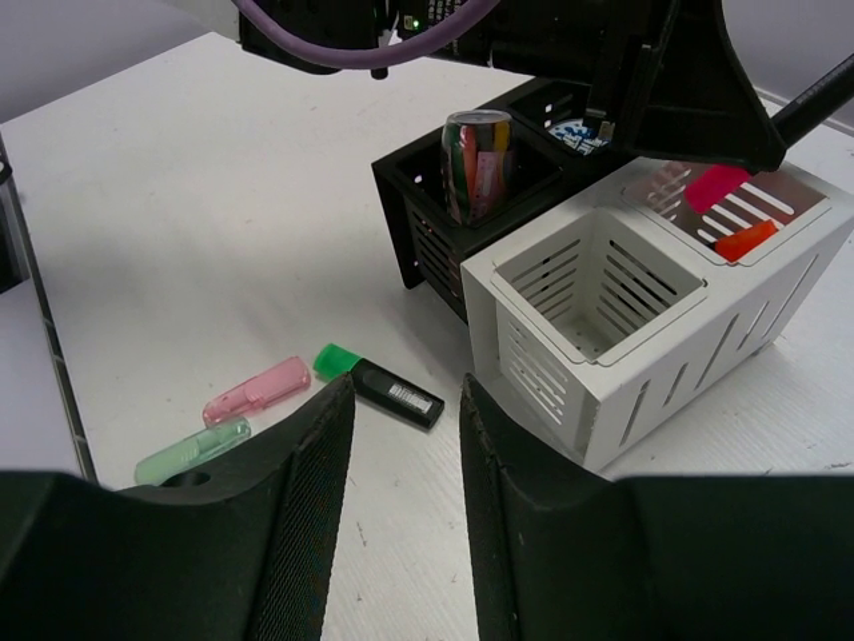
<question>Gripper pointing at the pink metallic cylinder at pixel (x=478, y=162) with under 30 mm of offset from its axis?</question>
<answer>nope</answer>
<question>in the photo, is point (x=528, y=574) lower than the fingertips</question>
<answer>yep</answer>
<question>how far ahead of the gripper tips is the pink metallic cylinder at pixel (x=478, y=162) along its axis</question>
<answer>approx. 199 mm</answer>
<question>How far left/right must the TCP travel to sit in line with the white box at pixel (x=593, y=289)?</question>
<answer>114 mm to the right</answer>
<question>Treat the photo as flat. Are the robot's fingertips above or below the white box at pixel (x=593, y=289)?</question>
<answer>below</answer>
